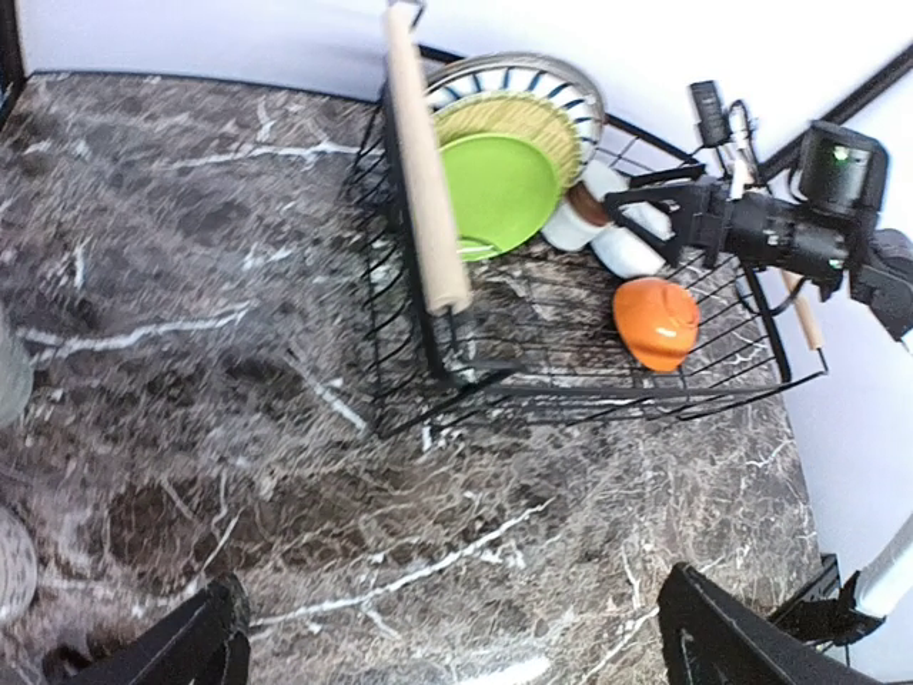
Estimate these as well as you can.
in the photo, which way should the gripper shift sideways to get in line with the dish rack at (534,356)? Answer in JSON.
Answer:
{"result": "right"}
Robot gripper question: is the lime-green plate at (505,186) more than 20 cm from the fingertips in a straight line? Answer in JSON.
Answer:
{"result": true}
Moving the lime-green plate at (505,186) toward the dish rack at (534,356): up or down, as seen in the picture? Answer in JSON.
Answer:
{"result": "down"}
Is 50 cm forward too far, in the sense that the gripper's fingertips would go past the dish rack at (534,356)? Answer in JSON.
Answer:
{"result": true}
